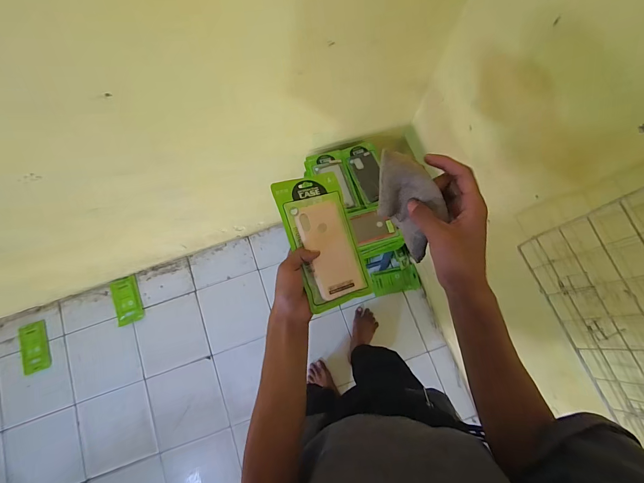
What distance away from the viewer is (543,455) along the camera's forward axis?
1.081 ft

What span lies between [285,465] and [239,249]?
48.85 inches

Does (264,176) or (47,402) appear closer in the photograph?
(264,176)

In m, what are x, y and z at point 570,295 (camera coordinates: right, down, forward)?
(0.473, 0.103, 0.615)

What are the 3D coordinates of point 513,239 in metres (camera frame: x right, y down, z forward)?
(0.456, -0.004, 0.768)

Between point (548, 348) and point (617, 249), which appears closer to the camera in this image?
point (617, 249)

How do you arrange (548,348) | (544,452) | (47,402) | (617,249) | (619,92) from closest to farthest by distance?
(544,452)
(619,92)
(617,249)
(548,348)
(47,402)

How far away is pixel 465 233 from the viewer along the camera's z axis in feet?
1.141

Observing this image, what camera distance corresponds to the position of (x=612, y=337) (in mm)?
572

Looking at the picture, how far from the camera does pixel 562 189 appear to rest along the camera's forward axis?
2.012ft

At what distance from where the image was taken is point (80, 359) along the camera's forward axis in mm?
1471

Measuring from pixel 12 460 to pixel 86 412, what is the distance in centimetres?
35.0

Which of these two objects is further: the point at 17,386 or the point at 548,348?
the point at 17,386

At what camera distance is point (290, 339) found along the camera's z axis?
1.555 ft

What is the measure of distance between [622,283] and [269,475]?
62.7cm

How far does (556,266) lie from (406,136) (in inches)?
26.03

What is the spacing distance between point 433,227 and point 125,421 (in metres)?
1.653

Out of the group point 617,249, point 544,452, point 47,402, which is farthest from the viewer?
point 47,402

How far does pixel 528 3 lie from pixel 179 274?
5.051 ft

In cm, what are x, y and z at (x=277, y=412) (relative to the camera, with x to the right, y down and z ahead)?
(-6.0, 23.2, 43.9)

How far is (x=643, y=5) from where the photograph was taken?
403 mm

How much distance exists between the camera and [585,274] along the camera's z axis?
1.919ft

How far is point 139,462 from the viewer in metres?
1.374
